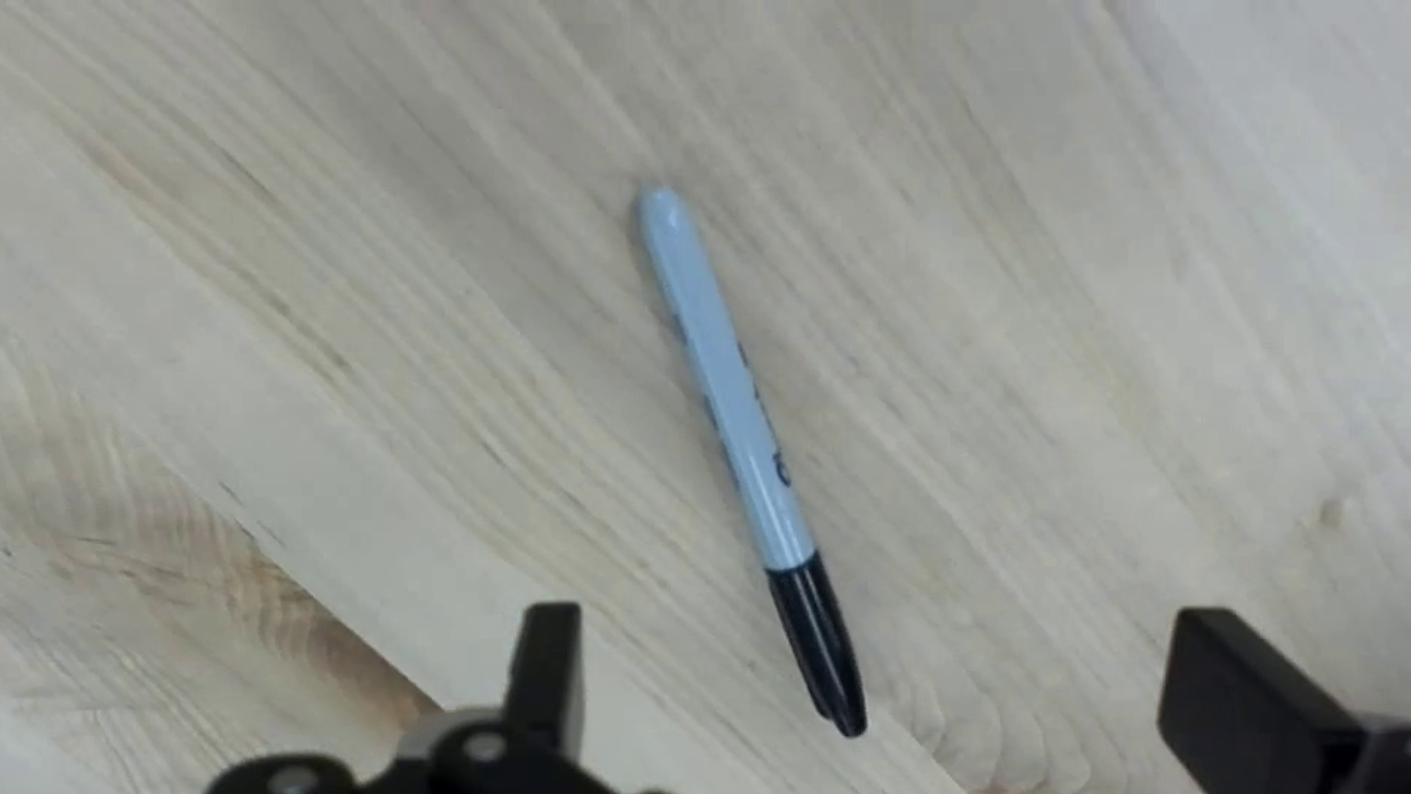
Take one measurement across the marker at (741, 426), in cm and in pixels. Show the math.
Actual size ≈ 13.6 cm
Edges: (655, 188), (854, 735)
Apparent size = √((854 − 655)² + (735 − 188)²) = 582 px
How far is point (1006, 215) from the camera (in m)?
0.224
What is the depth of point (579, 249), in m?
0.229
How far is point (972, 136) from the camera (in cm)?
21.8
